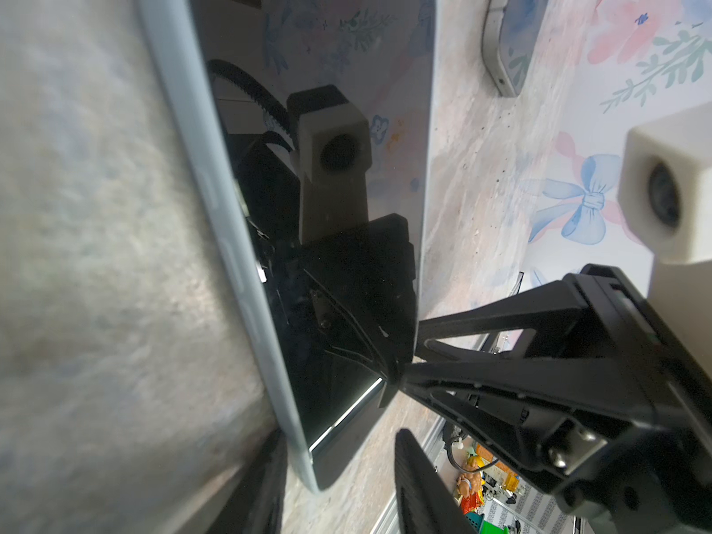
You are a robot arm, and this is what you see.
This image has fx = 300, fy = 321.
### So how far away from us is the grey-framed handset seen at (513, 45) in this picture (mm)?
Close to 158 mm.

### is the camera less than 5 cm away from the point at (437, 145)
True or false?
False

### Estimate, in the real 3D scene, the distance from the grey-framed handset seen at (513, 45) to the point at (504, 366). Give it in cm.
Close to 14.7 cm.

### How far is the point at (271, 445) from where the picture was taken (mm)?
Approximately 82 mm.

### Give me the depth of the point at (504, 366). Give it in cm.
Approximately 12.0 cm.

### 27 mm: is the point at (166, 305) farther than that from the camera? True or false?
True

